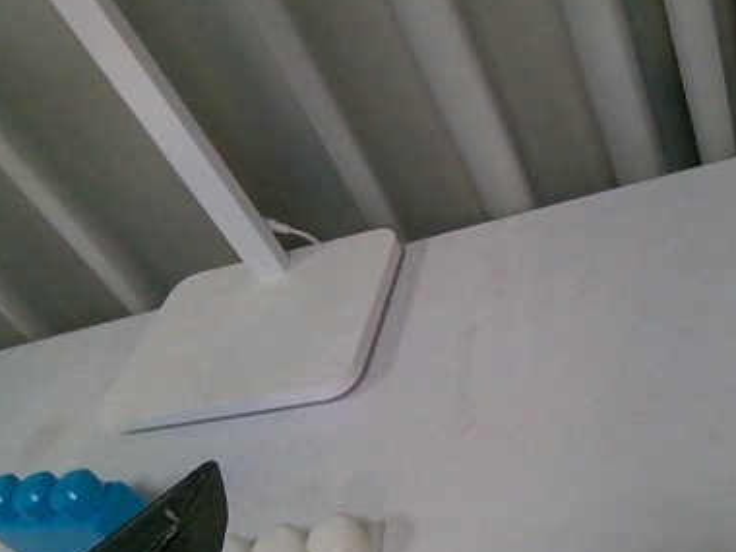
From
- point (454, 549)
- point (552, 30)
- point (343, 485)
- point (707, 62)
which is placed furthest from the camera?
point (552, 30)

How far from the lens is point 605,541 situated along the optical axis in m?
0.318

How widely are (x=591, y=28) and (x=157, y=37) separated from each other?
11.97 inches

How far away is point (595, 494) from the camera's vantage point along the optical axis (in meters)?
0.338

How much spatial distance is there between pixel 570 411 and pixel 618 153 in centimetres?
23.4

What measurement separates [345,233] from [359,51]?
6.27 inches

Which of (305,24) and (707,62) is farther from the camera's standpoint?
(305,24)

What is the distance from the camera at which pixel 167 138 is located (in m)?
0.532

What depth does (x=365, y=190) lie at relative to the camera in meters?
0.598

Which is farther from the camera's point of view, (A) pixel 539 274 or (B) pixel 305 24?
(B) pixel 305 24

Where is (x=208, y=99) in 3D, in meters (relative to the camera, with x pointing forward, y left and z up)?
(0.607, 0.119, 0.133)

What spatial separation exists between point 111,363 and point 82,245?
10.9cm

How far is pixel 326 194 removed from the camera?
2.095 feet

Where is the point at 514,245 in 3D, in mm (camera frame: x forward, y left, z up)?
(518, -100, 21)

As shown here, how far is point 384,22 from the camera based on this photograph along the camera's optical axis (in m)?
0.535

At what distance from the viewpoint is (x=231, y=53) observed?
0.580 metres

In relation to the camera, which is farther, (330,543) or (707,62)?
(707,62)

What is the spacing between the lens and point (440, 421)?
42.2 cm

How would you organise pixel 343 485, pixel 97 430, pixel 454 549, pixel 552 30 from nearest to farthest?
pixel 454 549
pixel 343 485
pixel 552 30
pixel 97 430

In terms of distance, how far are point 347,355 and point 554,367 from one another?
129 mm

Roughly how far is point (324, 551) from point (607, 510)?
0.131 meters

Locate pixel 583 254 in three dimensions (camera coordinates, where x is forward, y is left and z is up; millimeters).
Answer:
(475, -136, 14)

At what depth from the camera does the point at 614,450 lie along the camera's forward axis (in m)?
0.352
